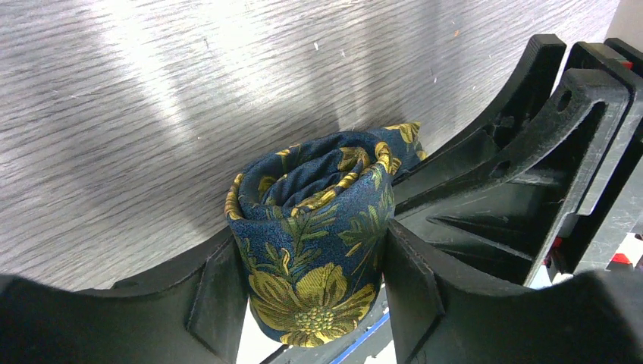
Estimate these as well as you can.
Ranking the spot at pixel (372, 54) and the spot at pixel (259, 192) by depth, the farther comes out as the spot at pixel (372, 54).
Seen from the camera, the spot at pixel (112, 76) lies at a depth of 10.3 centimetres.
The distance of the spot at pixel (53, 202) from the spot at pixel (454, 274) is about 12.5 centimetres.
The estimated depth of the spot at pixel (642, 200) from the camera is 11.7 centimetres.
